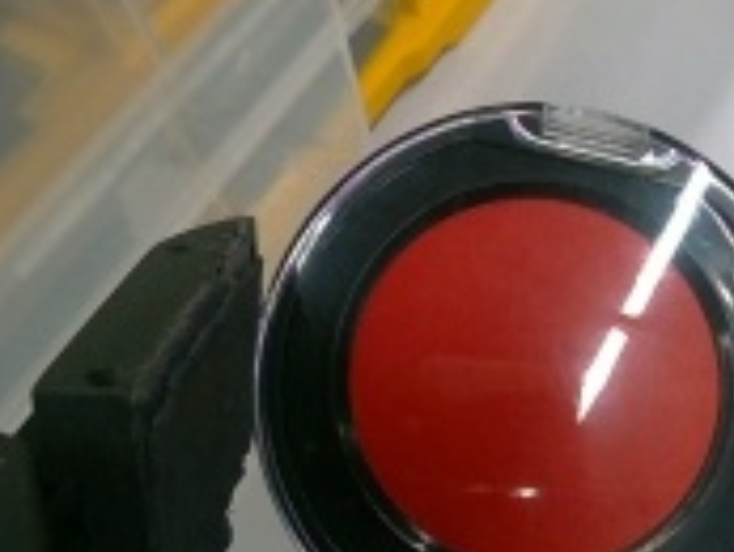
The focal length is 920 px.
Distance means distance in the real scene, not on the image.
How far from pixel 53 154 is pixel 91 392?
0.534 ft

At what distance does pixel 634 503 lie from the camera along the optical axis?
0.262ft

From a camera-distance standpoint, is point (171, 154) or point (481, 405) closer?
point (481, 405)

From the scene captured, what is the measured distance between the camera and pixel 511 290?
8.5 centimetres

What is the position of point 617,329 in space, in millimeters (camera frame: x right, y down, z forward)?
(23, 5, 83)

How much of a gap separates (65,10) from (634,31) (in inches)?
10.22

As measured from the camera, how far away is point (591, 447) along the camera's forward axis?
0.081m

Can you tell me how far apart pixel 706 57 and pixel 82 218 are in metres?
0.306

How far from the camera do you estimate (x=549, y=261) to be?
8.5 centimetres

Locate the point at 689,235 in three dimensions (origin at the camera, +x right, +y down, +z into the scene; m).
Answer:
(0.031, -0.004, 0.085)

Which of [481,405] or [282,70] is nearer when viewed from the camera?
[481,405]

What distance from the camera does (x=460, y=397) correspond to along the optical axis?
3.28 inches

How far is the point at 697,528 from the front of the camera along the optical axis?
3.13 inches

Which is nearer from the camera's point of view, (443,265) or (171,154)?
(443,265)

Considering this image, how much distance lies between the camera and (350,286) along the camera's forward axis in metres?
0.087

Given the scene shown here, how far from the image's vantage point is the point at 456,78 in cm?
38.9

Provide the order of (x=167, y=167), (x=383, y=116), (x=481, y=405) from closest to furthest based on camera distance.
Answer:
(x=481, y=405) < (x=167, y=167) < (x=383, y=116)

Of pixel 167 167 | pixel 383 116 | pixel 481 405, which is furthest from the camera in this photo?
pixel 383 116

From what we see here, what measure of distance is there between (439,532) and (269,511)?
0.785ft

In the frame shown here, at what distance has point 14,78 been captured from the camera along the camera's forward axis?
0.200 m

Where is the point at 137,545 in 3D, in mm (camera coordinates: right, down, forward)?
(-16, 19, 70)
